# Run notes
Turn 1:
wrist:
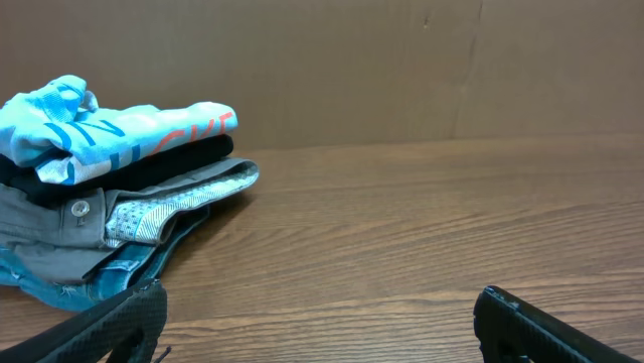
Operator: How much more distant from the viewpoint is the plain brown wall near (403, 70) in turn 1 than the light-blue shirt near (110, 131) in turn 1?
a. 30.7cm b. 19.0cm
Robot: a.
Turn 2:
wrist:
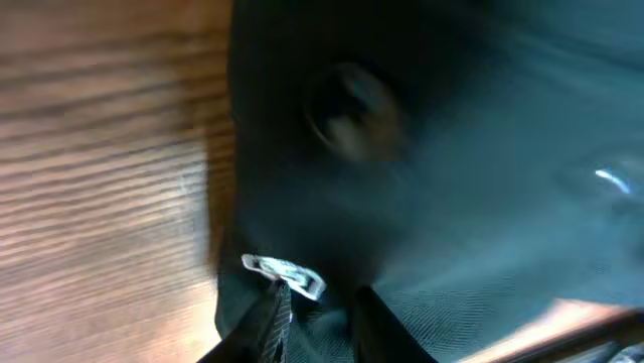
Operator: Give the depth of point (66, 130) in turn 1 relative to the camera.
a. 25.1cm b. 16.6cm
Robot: a.
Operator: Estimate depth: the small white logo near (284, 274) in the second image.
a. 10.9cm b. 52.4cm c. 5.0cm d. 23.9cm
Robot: a.
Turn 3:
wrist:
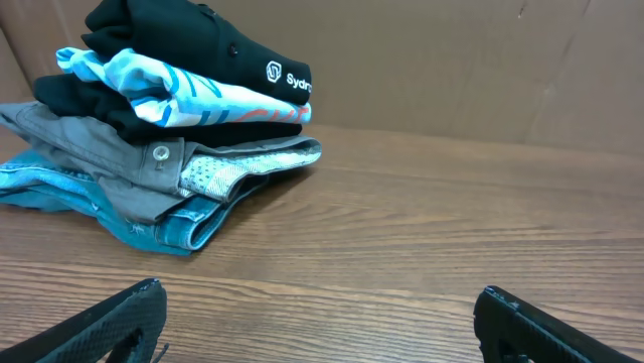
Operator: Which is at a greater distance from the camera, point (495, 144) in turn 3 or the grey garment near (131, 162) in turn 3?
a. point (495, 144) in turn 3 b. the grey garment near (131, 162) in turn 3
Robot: a.
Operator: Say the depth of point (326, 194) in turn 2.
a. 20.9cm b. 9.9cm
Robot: b.
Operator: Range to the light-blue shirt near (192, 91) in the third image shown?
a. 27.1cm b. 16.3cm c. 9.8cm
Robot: a.
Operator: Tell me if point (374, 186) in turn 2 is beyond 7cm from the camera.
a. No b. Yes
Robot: b.
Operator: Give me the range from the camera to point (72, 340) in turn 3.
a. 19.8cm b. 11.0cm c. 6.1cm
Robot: c.
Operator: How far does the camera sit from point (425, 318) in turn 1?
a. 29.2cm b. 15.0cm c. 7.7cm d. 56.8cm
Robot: a.
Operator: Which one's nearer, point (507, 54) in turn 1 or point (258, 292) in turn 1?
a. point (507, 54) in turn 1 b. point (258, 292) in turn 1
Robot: b.
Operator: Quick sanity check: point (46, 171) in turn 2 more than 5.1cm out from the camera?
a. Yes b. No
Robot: a.
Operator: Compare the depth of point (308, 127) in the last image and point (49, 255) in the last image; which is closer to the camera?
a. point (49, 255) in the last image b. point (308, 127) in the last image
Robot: a.
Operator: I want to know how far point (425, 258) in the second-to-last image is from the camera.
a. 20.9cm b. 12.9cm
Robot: b.
